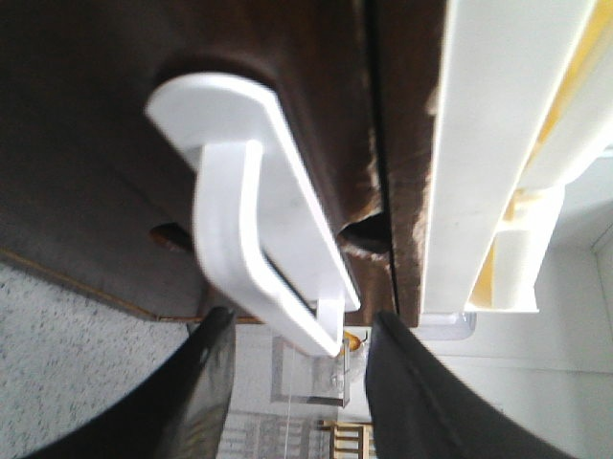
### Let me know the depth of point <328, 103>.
0.105 metres.

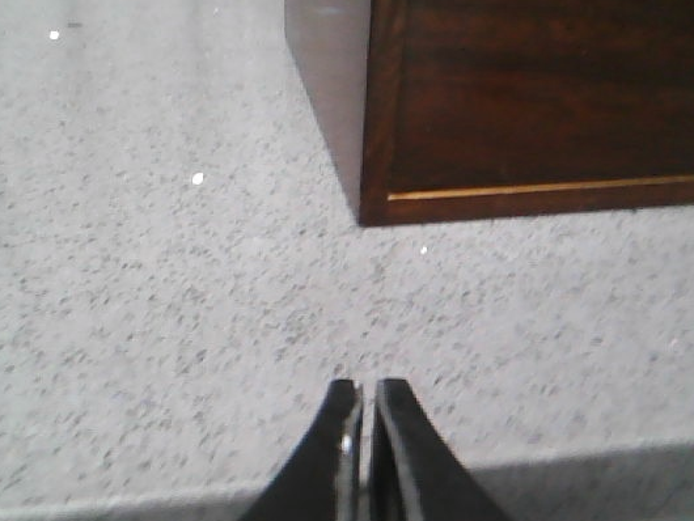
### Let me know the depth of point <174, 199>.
0.257 metres.

